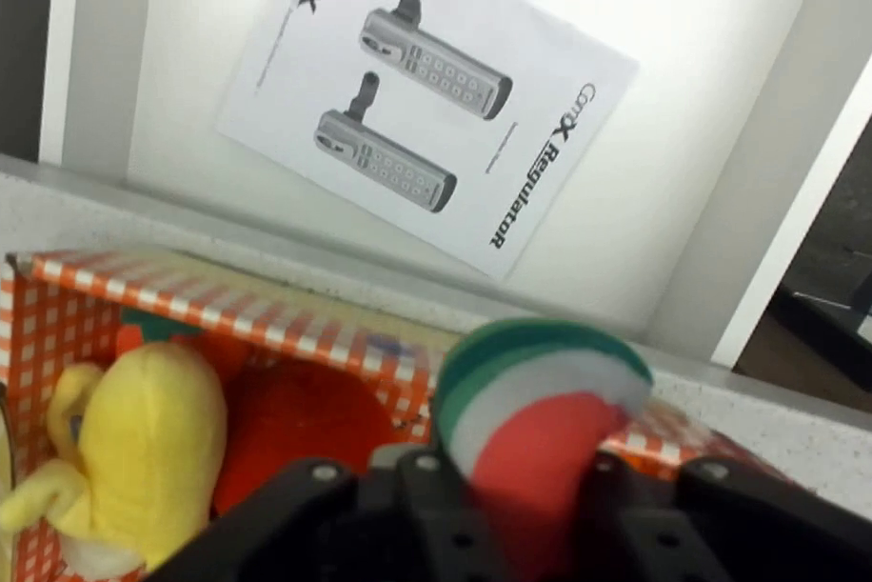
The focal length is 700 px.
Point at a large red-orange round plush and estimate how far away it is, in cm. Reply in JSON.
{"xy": [308, 412], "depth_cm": 27.5}
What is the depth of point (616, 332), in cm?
47.5
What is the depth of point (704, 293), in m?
0.407
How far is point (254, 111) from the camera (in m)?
0.450
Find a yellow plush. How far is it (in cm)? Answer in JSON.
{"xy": [122, 491], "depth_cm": 24.2}
